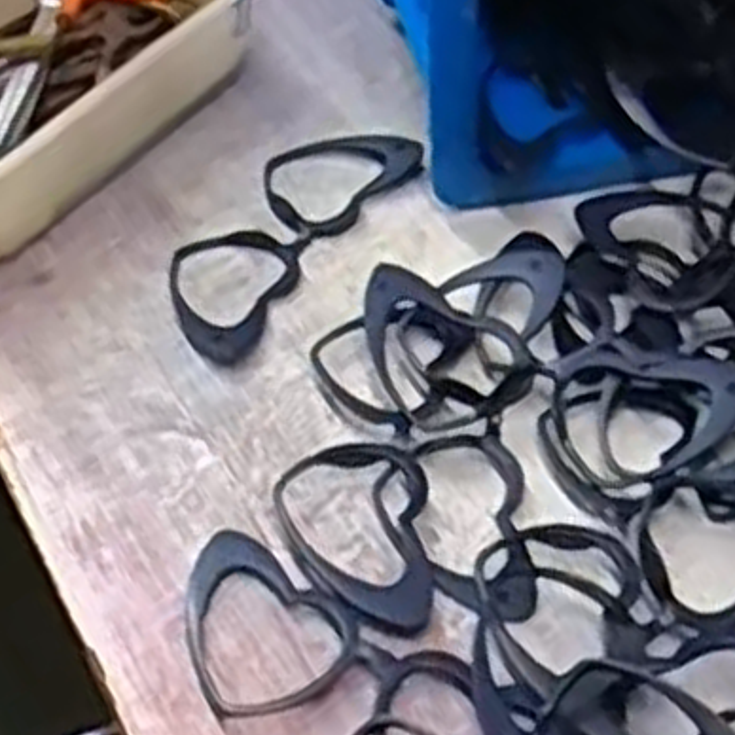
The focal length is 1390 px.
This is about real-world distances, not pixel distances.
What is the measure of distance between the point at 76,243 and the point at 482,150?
188mm

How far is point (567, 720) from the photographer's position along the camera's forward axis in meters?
0.452

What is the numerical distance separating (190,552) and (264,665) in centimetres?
5.3

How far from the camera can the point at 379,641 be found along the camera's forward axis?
487mm

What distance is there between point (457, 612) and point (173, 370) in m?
0.158

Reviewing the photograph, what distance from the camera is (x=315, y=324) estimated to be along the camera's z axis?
0.586 m

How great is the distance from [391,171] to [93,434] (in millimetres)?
192

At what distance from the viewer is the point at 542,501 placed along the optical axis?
0.534 meters

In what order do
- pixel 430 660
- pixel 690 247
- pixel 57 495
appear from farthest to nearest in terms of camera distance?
1. pixel 690 247
2. pixel 57 495
3. pixel 430 660

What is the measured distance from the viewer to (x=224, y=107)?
26.85 inches

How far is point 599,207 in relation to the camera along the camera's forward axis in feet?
1.962

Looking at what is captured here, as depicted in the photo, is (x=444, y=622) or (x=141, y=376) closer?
(x=444, y=622)

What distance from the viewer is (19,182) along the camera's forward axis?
1.872 feet

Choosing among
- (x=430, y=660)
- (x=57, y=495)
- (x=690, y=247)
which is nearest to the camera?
(x=430, y=660)

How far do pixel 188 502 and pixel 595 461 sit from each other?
15.8 centimetres

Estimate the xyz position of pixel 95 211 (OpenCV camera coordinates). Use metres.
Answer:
(-0.127, -0.073, 0.639)

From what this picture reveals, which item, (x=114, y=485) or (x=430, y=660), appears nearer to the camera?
(x=430, y=660)

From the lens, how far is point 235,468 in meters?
0.547

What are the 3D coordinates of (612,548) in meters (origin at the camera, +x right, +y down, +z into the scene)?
(0.088, 0.064, 0.512)

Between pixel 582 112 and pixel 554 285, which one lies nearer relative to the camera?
pixel 554 285

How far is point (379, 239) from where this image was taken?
621 millimetres

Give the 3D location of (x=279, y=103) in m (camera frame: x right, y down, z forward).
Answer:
(-0.044, -0.132, 0.683)

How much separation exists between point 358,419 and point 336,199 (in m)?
0.132
